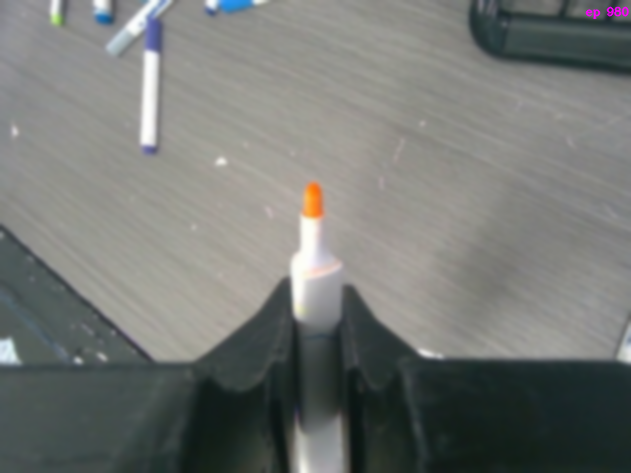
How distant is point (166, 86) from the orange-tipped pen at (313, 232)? About 35.1 cm apart.
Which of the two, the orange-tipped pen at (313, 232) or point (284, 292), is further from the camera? Point (284, 292) is the farther one.
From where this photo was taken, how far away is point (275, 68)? Close to 34.9 cm.
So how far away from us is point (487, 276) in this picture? Around 28.3 cm.
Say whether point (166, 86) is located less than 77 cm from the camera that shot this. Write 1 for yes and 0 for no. 1
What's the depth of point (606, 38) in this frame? Somewhere near 23.8 cm.
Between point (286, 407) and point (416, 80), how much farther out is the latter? Something like 21.5 cm.
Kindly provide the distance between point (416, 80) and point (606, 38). The distance is about 11.5 cm.
